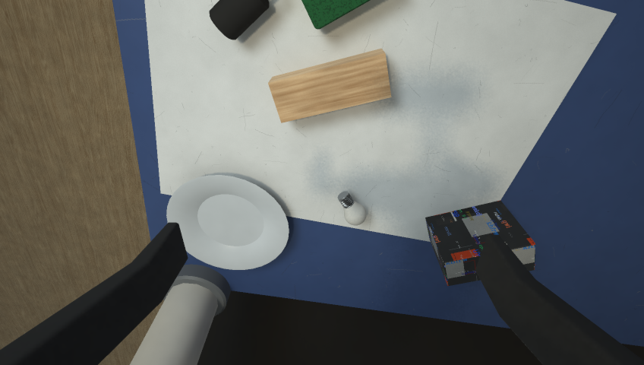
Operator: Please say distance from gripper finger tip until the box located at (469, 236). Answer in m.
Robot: 0.260 m
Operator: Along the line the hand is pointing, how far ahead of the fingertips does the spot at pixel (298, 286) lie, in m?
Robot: 0.222 m
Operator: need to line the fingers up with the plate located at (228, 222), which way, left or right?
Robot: left
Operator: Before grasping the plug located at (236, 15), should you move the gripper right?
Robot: no
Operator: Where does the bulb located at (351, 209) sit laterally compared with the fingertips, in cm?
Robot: 2.1 cm to the right
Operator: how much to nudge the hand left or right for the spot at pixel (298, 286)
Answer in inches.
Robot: 1.9 in to the left
